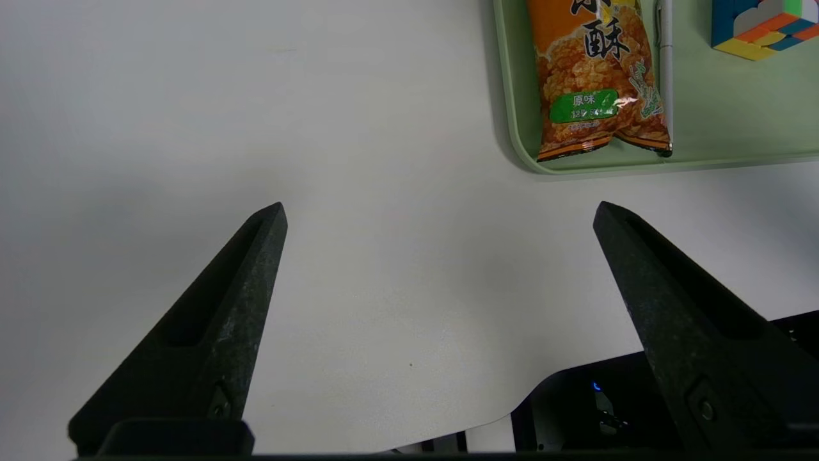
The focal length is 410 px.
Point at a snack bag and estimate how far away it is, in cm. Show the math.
Pixel: (601, 103)
Opposite edges: (539, 81), (653, 73)
Size in the image = √((653 - 539)² + (81 - 73)²) = 114 px
Real size ≈ 8.1 cm
Depth = focal length × real size / size in the image = 410 × 8.1 / 114 = 29.1 cm
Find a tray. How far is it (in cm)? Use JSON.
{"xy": [746, 101], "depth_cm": 36.5}
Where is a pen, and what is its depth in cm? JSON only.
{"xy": [663, 68], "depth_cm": 33.8}
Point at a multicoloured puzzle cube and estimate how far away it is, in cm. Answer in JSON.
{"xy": [757, 26], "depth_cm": 33.0}
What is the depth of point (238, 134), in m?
0.253
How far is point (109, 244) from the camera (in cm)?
23.1
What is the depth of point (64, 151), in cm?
22.8
